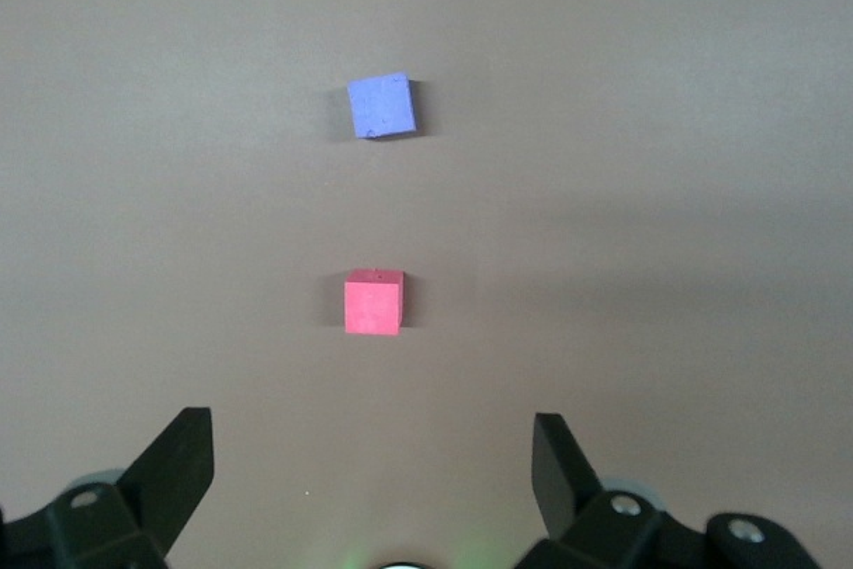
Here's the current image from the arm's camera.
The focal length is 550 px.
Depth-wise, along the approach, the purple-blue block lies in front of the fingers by 41.4 centimeters.
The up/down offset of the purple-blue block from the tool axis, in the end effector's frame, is 17.0 centimeters up.
